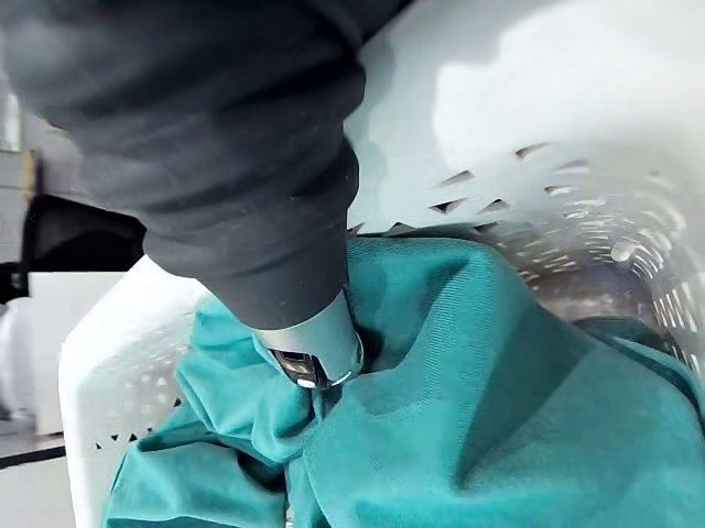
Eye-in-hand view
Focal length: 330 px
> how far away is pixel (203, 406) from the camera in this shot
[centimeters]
approximately 14.7 cm
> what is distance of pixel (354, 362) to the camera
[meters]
approximately 0.093 m
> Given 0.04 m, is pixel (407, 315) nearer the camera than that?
no
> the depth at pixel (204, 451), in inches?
approximately 6.1 in
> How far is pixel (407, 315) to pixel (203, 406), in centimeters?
approximately 10.8 cm
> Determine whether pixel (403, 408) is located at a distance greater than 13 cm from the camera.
no
